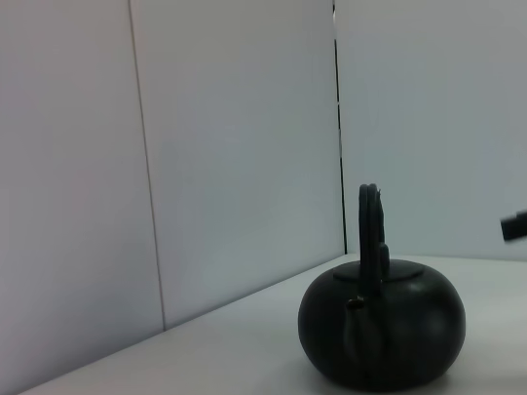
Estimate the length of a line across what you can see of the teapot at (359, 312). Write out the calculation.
Real size ≈ 11.6 cm
Opposite edges: (306, 354), (421, 264)
Apparent size = √((421 − 306)² + (354 − 264)²) = 146 px
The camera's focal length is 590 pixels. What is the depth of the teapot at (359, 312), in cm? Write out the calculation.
Depth = focal length × real size / apparent size = 590 × 11.6 / 146 = 46.9 cm
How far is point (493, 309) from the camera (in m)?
0.637
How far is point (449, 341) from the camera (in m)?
0.446
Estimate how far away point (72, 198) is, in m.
0.558
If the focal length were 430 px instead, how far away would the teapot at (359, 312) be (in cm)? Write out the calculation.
Depth = focal length × real size / apparent size = 430 × 11.6 / 146 = 34.2 cm
